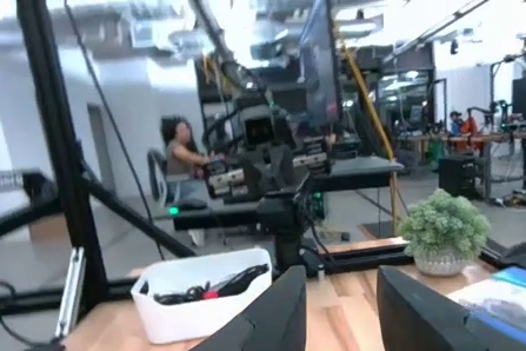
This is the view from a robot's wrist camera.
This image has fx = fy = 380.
Question: Is the breadth of the small potted plant at (445,227) smaller than 30 cm?
Answer: yes

Question: In three-dimensional space, how far apart are the shallow white plastic bin at (186,322) and the small potted plant at (445,227)? No need to be exact.
Answer: about 42 cm

Question: Estimate the camera's range to the small potted plant at (445,227). No need to be exact.
Answer: about 61 cm

